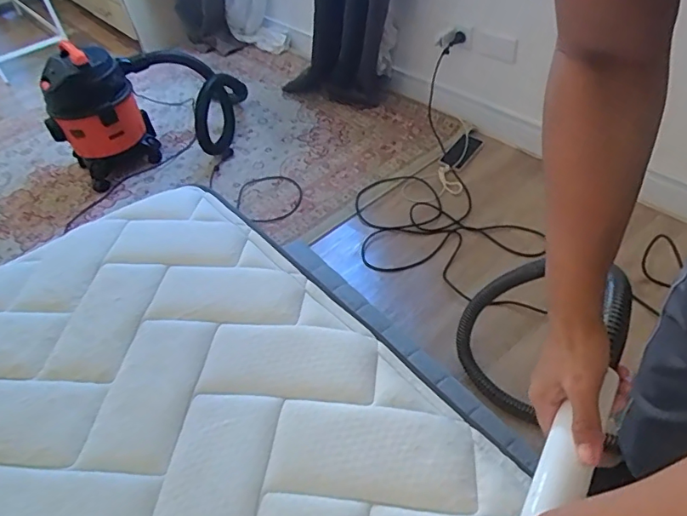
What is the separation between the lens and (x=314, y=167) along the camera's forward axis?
161.1cm

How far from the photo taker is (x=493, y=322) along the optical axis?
3.762 feet

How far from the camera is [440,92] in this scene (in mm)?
1482

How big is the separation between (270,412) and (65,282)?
0.39 m

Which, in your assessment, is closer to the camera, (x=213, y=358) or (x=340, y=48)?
(x=213, y=358)

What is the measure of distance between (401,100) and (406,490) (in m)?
1.58

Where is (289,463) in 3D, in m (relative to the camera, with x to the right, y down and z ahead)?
(-0.055, 0.208, 0.505)

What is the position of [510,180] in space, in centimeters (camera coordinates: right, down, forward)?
(48.2, -22.5, 144.2)

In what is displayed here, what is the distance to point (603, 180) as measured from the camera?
1.273ft

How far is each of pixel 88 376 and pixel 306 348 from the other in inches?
10.55

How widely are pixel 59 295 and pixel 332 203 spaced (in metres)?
0.88

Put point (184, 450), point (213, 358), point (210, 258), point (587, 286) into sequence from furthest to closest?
point (210, 258) > point (213, 358) > point (184, 450) > point (587, 286)

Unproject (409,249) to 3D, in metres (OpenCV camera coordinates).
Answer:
(0.175, -0.024, 1.328)

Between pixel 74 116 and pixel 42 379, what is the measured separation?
115.7 centimetres

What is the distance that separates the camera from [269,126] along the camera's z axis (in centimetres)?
185.4

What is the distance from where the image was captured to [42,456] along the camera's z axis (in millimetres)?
540

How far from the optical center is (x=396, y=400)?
21.60 inches

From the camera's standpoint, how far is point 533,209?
1358mm

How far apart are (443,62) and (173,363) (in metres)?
1.25

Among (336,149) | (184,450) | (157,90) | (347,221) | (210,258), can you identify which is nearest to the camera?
(184,450)

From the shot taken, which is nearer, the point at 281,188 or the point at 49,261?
the point at 49,261

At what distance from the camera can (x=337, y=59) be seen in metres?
1.71
